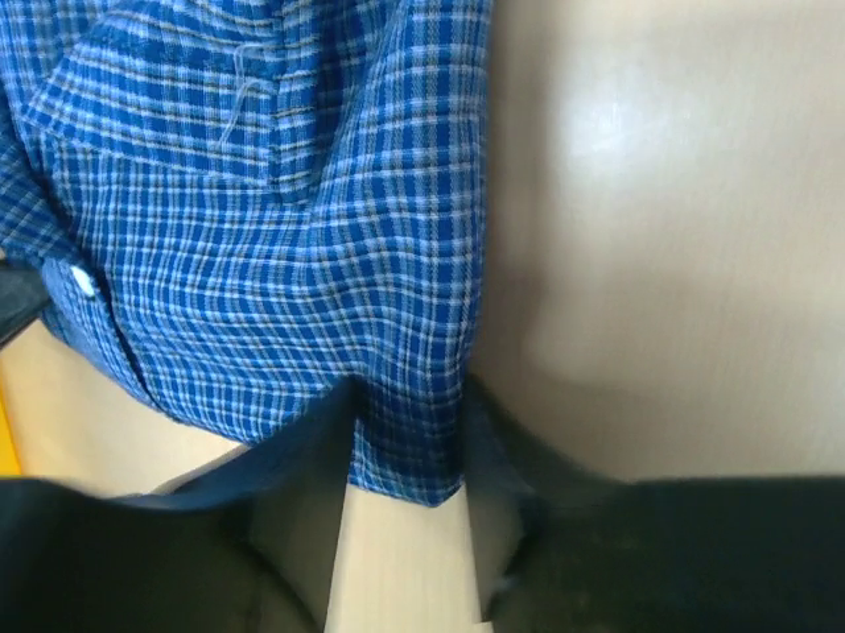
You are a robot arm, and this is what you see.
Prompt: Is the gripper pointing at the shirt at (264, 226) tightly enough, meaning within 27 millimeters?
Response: no

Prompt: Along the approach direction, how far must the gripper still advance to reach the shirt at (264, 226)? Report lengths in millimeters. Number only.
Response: 39

